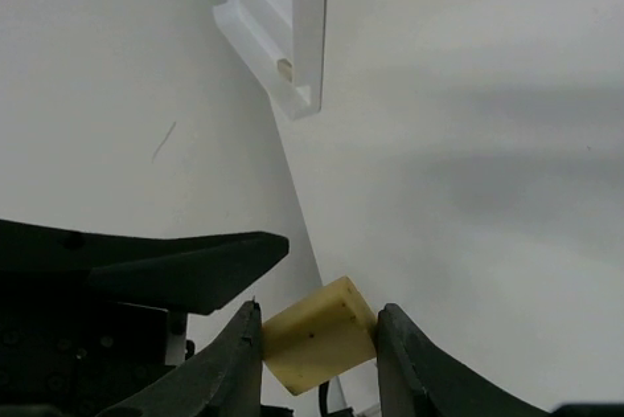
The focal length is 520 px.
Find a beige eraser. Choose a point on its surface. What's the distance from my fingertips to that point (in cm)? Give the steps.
Where the fingertips would meet: pixel (323, 310), depth ≈ 14.9 cm
Beige eraser: pixel (319, 339), depth ≈ 14.4 cm
Forward = object depth - fingertip depth = 14.4 - 14.9 = -0.5 cm
Right of the fingertips ≈ -0.1 cm
Down from the fingertips ≈ 0.8 cm
Total distance = √(forward² + right² + down²) = √((-0.5)² + (-0.1)² + 0.8²) = 0.9 cm
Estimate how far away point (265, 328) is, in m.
0.148
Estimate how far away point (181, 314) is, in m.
0.233
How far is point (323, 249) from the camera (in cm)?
81.7
